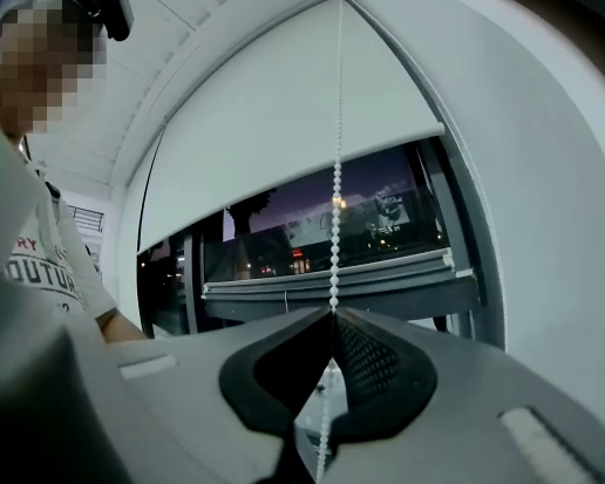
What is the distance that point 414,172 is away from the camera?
1.045ft

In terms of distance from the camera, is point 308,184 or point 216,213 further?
point 216,213

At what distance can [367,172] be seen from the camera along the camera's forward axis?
38.3 cm

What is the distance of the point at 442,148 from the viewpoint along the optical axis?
0.831 feet

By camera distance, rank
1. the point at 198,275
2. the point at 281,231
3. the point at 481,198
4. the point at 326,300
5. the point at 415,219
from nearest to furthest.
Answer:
the point at 481,198
the point at 415,219
the point at 326,300
the point at 281,231
the point at 198,275

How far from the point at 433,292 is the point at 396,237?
13.5 cm

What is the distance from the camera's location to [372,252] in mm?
365

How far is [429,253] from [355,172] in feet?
0.83

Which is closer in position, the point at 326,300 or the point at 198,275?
the point at 326,300

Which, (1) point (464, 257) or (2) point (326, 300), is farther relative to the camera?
(2) point (326, 300)

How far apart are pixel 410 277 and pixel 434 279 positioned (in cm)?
4.5

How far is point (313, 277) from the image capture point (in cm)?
42.3

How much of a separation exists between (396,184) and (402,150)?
8.7 cm

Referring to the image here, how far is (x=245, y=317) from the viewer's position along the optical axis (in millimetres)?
536

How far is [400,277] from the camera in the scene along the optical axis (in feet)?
1.02

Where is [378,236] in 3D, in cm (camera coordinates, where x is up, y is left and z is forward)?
(1.1, -16.4, 36.1)

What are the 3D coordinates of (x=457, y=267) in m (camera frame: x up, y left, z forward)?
(-0.055, -0.280, 0.249)

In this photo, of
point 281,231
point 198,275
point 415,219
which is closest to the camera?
point 415,219

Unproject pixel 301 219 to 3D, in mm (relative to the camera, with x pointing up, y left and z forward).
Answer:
(60, 2, 475)

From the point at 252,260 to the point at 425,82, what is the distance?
676mm

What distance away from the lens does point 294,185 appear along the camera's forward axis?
19.59 inches

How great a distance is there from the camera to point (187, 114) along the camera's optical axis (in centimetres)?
94.8

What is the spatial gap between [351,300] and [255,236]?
1.141ft
